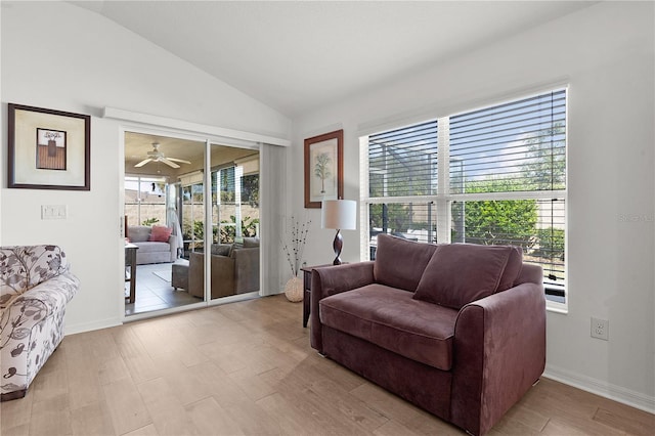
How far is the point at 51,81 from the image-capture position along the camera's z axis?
289 centimetres

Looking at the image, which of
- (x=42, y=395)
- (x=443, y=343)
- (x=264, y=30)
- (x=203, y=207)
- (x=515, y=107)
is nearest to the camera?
(x=443, y=343)

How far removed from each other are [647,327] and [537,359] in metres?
0.60

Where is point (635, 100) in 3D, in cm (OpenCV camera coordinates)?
(177, -67, 192)

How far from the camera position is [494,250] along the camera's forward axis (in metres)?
2.11

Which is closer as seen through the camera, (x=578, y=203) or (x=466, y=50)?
(x=578, y=203)

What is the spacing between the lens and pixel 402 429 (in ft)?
5.46

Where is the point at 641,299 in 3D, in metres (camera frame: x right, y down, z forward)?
(1.78, 0.46, 1.89)

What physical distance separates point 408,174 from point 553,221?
124cm

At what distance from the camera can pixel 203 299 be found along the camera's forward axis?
385 cm

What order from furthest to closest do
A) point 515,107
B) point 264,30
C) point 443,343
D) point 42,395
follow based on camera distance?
point 264,30, point 515,107, point 42,395, point 443,343

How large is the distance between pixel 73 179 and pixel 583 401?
13.7 ft

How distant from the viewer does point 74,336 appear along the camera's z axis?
291cm

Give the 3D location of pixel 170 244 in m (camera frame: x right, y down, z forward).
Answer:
(-1.75, 0.29, 3.71)

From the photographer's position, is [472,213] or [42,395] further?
[472,213]

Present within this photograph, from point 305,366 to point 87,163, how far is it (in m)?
2.66

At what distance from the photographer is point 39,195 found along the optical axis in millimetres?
2861

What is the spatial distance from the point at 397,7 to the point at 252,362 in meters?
2.71

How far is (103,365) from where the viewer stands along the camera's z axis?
2.35m

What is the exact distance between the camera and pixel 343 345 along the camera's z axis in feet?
7.49

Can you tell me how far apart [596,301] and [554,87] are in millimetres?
1395

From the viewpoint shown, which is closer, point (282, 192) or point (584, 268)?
point (584, 268)

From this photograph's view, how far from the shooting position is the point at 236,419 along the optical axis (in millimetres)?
1751
